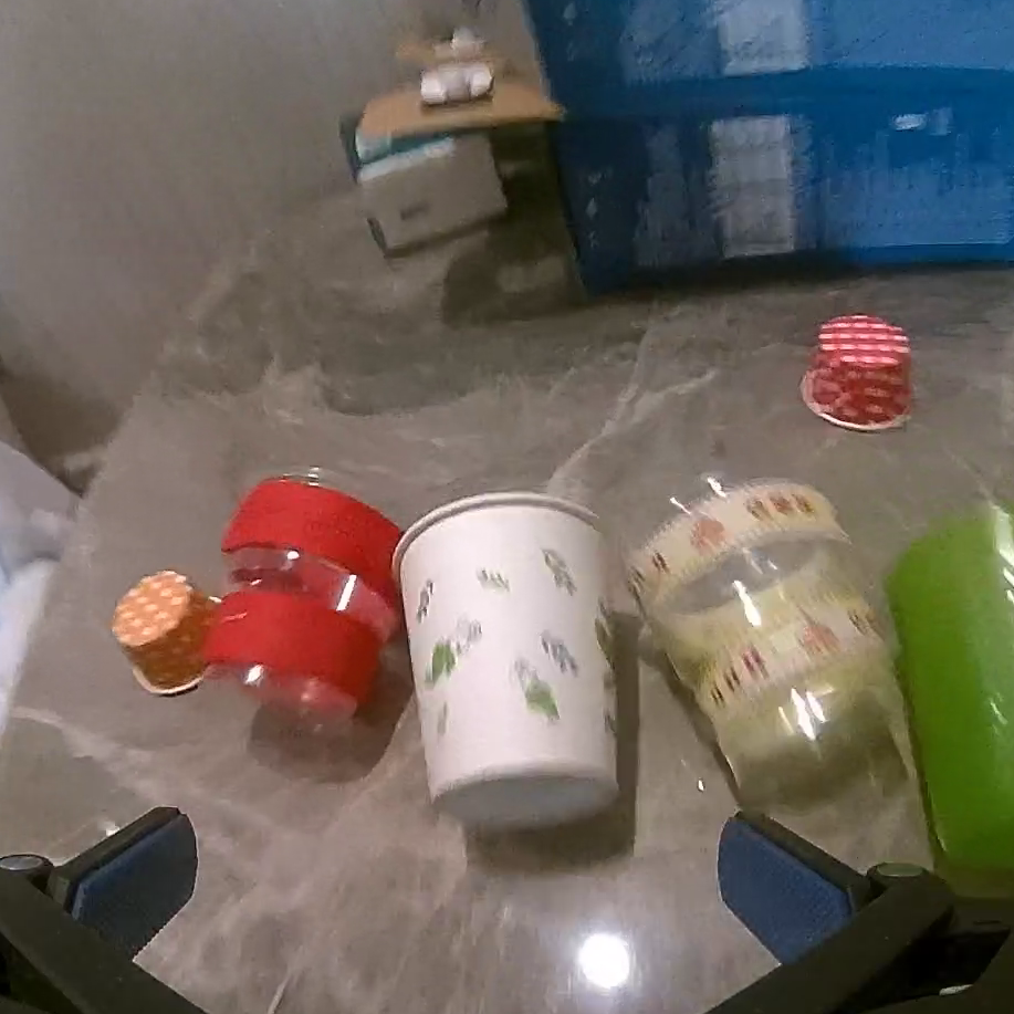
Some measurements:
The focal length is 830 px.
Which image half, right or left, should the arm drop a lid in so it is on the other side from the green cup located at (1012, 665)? left
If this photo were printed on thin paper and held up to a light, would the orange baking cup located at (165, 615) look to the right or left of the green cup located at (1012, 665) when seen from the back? right
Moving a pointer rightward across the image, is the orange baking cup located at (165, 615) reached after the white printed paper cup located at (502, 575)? no
